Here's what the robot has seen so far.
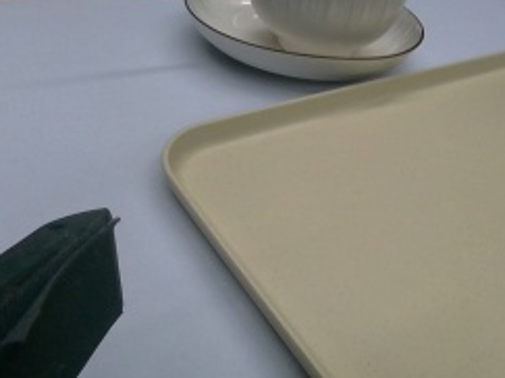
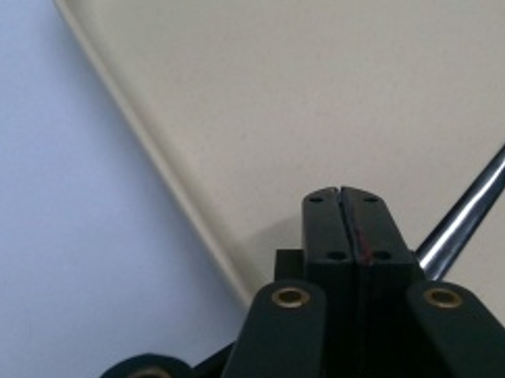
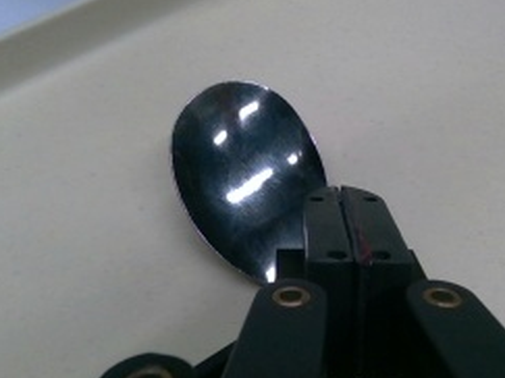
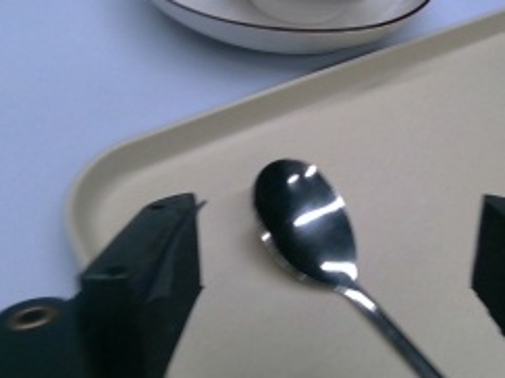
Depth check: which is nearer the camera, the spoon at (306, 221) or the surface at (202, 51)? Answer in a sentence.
Of the spoon at (306, 221) and the surface at (202, 51), nearest the camera position is the spoon at (306, 221).
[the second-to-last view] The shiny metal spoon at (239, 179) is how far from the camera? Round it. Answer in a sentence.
The shiny metal spoon at (239, 179) appears at a camera distance of 10 cm.
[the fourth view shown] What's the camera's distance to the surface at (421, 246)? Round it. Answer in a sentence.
From the lens, the surface at (421, 246) is about 17 cm away.
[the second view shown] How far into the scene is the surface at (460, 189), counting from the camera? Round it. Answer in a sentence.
The camera's distance to the surface at (460, 189) comes out to 13 cm.
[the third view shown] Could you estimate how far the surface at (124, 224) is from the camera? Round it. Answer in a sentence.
The surface at (124, 224) sits 12 cm from the camera.
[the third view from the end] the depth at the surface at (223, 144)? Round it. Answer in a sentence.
From the lens, the surface at (223, 144) is about 14 cm away.
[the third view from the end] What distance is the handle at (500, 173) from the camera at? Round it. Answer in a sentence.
The handle at (500, 173) is at a depth of 13 cm.
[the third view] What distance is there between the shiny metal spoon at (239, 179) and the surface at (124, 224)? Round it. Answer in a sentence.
The real-world distance between the shiny metal spoon at (239, 179) and the surface at (124, 224) is approximately 4 cm.
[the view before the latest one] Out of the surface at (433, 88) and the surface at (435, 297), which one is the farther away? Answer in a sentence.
Between the surface at (433, 88) and the surface at (435, 297), the more distant from the lens is the surface at (433, 88).
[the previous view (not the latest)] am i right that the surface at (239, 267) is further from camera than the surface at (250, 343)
Yes
